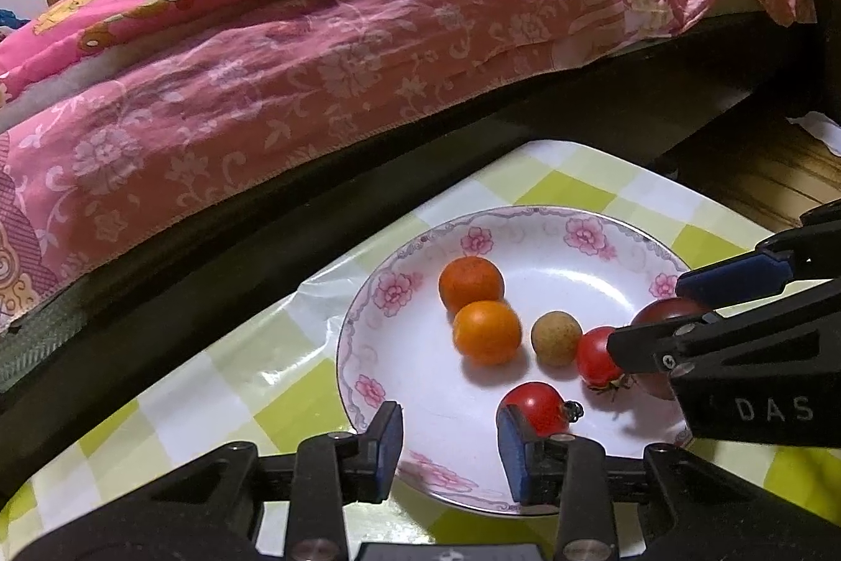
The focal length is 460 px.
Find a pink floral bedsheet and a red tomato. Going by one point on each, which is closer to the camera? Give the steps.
Pink floral bedsheet: pixel (299, 78), depth ≈ 25.0 cm
Red tomato: pixel (541, 403), depth ≈ 18.0 cm
Comparison: 18.0 < 25.0
Closer to the camera: red tomato
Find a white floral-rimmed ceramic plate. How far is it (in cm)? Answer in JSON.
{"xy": [589, 265], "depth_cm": 25.7}
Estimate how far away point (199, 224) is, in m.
0.253
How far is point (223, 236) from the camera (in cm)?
26.3
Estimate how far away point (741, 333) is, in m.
0.102
